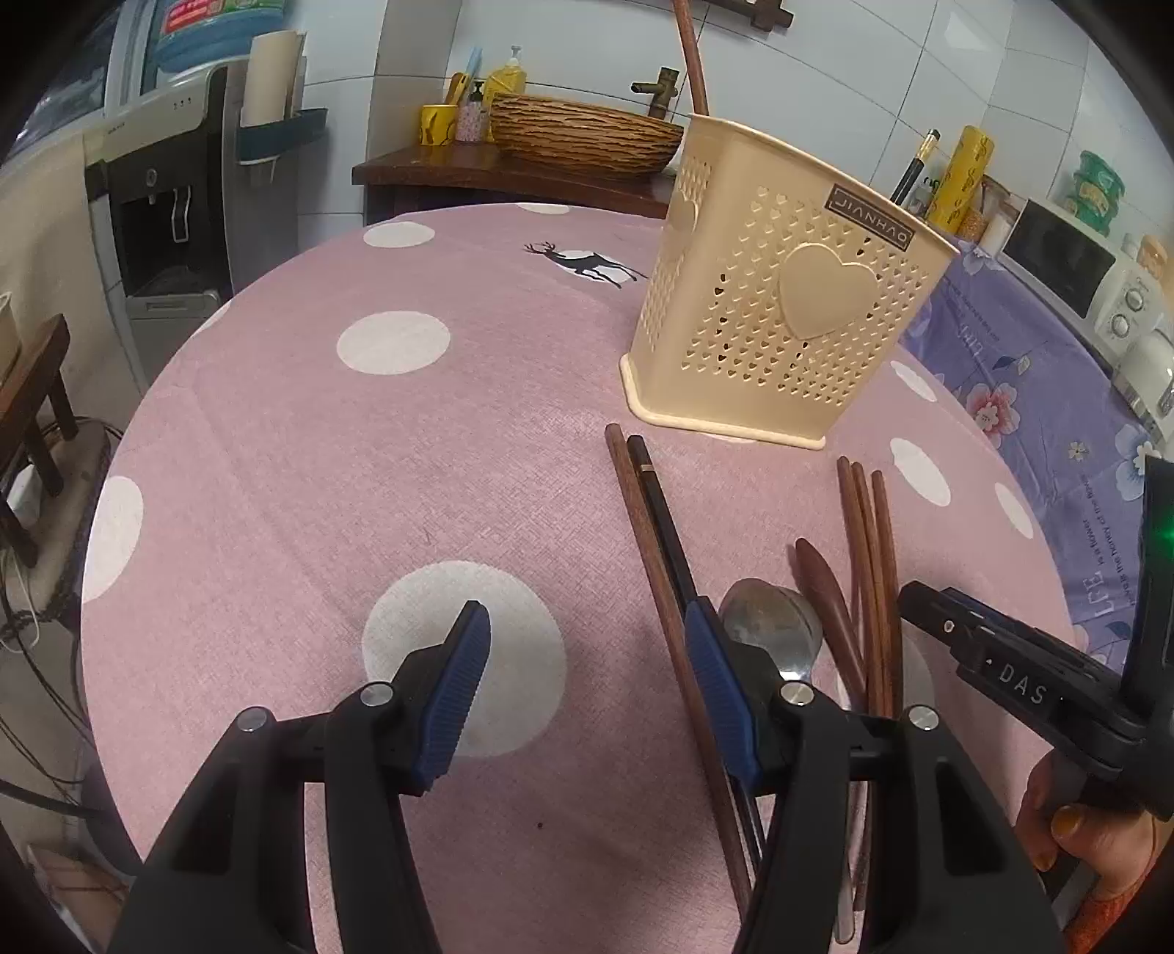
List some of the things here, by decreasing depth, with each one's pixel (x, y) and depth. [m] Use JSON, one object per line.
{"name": "yellow cup", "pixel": [437, 122], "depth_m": 0.707}
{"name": "brown woven basin", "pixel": [569, 134], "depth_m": 0.580}
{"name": "brown wooden chopstick", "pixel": [888, 570], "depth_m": 0.195}
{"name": "metal spoon", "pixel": [781, 621], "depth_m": 0.169}
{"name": "beige plastic basket", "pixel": [781, 279], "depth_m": 0.168}

